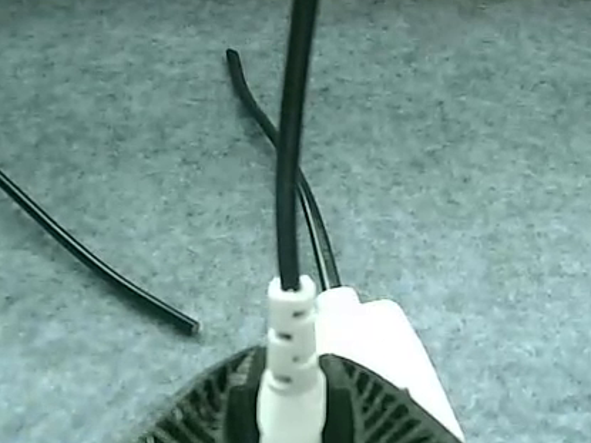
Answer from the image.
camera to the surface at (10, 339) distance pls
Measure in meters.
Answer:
0.168
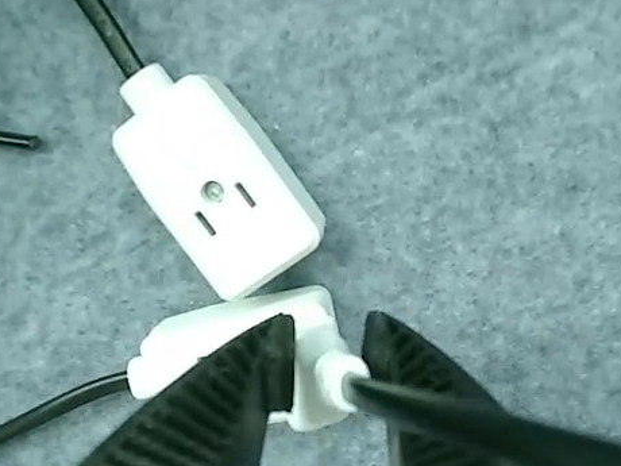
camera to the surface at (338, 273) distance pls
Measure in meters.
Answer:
0.165
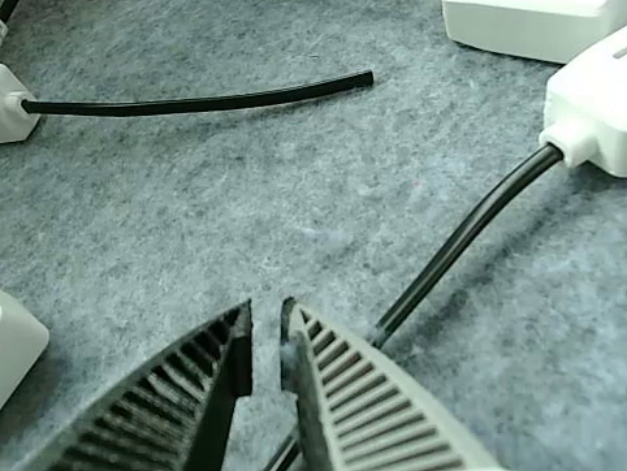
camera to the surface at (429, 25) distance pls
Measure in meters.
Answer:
0.201
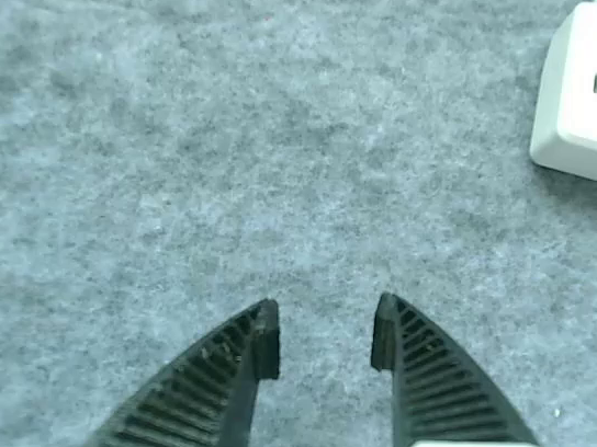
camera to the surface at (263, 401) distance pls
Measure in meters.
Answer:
0.138
